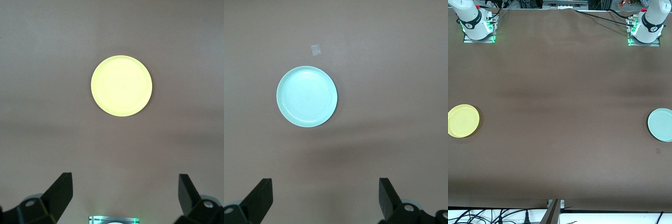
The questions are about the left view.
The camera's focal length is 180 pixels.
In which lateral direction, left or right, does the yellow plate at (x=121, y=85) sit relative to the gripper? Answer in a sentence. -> The yellow plate at (x=121, y=85) lies to the gripper's left.
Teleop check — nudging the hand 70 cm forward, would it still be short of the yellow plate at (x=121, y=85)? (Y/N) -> N.
